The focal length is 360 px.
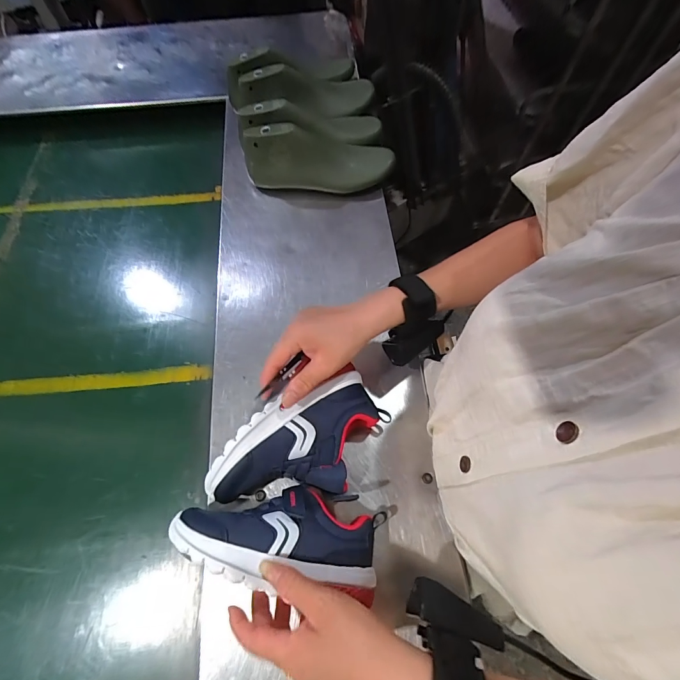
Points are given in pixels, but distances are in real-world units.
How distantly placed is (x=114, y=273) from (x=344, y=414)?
0.443 metres

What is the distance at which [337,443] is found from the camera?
371mm

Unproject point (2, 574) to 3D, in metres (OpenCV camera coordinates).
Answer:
(-0.365, 0.254, 0.390)

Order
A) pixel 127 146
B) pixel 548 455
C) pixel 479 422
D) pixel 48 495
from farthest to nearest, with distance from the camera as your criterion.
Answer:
pixel 127 146 → pixel 48 495 → pixel 479 422 → pixel 548 455

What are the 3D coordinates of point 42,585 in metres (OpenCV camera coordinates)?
(-0.321, 0.265, 0.388)

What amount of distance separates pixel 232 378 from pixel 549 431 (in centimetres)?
36.3

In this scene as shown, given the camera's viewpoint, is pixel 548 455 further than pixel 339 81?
No

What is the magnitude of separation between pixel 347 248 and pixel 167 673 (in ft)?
1.774

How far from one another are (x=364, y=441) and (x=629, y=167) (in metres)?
0.339

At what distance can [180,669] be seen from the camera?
355mm

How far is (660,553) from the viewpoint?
0.146 metres

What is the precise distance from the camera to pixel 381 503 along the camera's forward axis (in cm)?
40.0

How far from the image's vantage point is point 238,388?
1.499 ft

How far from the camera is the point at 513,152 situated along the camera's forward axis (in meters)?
0.950

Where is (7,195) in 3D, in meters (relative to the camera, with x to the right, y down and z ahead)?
(-0.735, -0.319, 0.795)

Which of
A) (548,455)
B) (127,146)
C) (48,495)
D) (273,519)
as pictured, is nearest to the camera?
(548,455)

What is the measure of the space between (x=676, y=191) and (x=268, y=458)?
0.357 metres

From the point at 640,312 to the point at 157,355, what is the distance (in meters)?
0.511

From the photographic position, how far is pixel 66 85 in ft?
2.315

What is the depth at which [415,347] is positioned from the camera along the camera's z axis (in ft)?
1.307

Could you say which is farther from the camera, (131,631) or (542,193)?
(131,631)

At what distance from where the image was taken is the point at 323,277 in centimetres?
53.6
